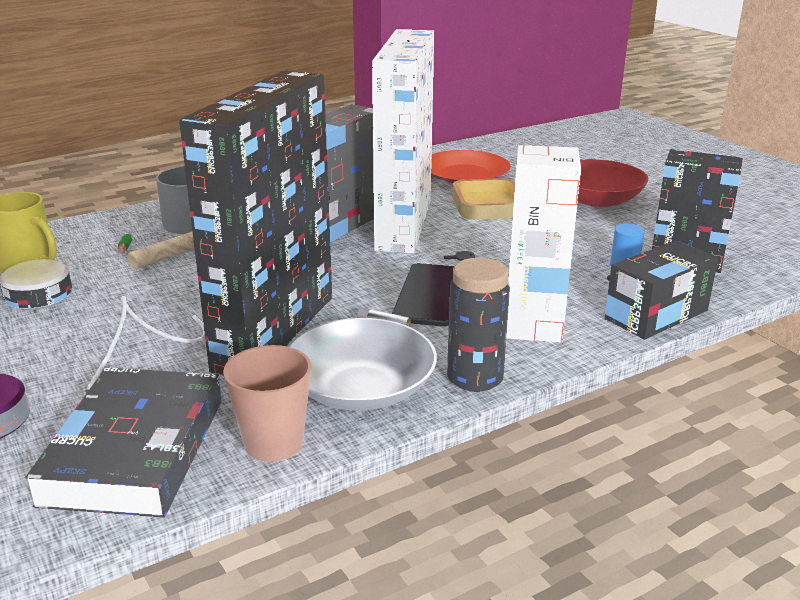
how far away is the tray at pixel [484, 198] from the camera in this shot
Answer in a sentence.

From the lens, the tray at pixel [484, 198] is about 1.45 m away.

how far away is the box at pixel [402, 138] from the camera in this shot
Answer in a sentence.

From the lens, the box at pixel [402, 138] is about 1.19 m away.

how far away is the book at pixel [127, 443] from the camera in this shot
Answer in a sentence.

From the lens, the book at pixel [127, 443] is about 0.82 m away.

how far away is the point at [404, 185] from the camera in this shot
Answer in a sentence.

From the lens, the point at [404, 185] is about 1.22 m away.

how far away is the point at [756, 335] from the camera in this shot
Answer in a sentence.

From the lens, the point at [756, 335] is about 2.40 m away.

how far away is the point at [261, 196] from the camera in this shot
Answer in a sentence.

From the lens, the point at [261, 196] is about 0.92 m away.

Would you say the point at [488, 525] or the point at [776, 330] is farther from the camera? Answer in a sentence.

Between the point at [488, 525] and the point at [776, 330], the more distant from the lens is the point at [776, 330].

